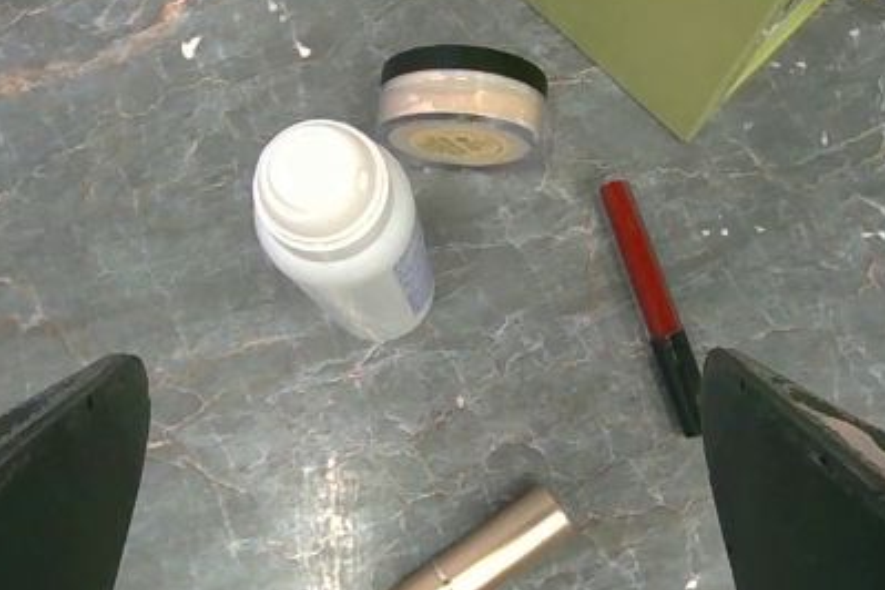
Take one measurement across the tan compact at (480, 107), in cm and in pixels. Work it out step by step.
True size ≈ 5.8 cm
Edges: (379, 99), (545, 113)
Size in pixels = √((545 − 379)² + (113 − 99)²) = 167 px
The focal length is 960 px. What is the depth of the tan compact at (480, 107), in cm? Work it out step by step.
Distance from the camera = focal length × true size / size in pixels = 960 × 5.8 / 167 = 33.3 cm
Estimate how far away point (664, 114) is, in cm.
37.3
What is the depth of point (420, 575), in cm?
33.9
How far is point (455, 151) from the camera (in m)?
0.361
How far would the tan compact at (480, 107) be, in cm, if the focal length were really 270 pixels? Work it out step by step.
Distance from the camera = focal length × true size / size in pixels = 270 × 5.8 / 167 = 9.4 cm
